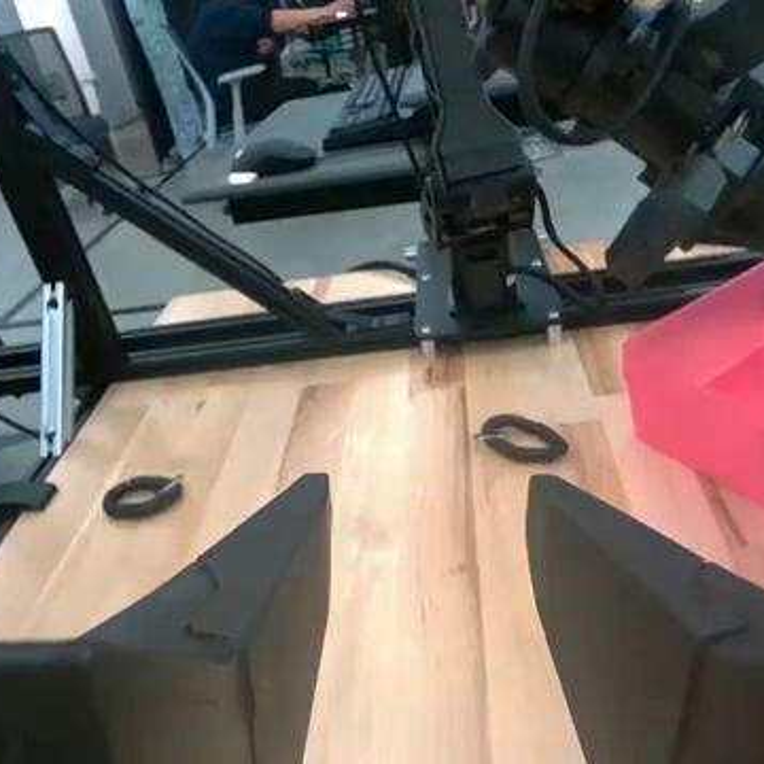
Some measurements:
in gripper-cam coordinates, is the black keychain located at [124, 508] an up move or a down move? Answer in JSON. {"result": "down"}
Estimate how far the black keychain located at [124, 508] sits to the left or right of the gripper tips. (in m) Answer in JSON. Count right as positive. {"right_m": -0.184}
Depth to the black keychain located at [124, 508], please. (in m) Answer in JSON. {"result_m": 0.485}
